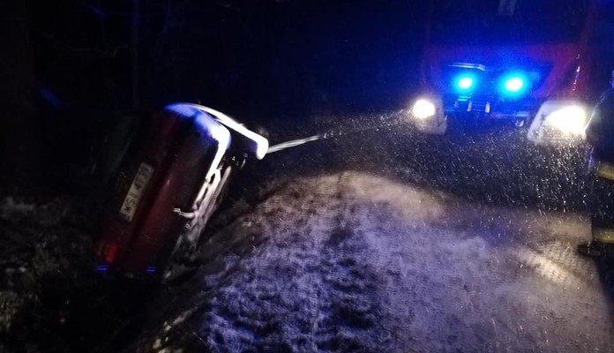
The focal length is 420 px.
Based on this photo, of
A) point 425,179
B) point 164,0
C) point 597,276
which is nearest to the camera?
point 597,276

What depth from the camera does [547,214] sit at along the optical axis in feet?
14.7

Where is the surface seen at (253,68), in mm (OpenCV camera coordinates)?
(-1124, -2275, 8852)

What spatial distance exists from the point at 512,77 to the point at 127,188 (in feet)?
15.3

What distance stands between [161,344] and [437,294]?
197 cm

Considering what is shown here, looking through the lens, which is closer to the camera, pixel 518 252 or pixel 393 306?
pixel 393 306

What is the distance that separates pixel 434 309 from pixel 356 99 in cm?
687

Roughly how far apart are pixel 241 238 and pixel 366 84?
6803mm

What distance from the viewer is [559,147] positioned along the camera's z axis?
5.32 metres

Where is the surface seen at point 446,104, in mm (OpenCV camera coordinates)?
(1915, -985, 5758)

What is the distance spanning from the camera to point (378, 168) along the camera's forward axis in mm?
5633

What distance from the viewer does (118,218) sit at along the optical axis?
3.18 meters

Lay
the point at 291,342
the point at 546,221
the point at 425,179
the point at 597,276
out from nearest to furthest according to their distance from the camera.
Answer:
the point at 291,342 → the point at 597,276 → the point at 546,221 → the point at 425,179

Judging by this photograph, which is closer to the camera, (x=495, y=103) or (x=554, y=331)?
(x=554, y=331)

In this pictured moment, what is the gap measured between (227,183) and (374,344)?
83.0 inches

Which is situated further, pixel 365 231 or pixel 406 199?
pixel 406 199

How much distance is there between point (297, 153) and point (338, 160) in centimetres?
61

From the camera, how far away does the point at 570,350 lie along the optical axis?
2.64 metres

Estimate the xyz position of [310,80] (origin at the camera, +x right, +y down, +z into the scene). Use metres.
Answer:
(0.09, -2.14, 9.39)

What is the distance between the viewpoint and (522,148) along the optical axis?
555 centimetres

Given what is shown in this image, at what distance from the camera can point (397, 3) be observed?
1120 cm

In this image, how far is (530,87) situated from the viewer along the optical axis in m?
5.23

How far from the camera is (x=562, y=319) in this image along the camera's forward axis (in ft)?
9.54
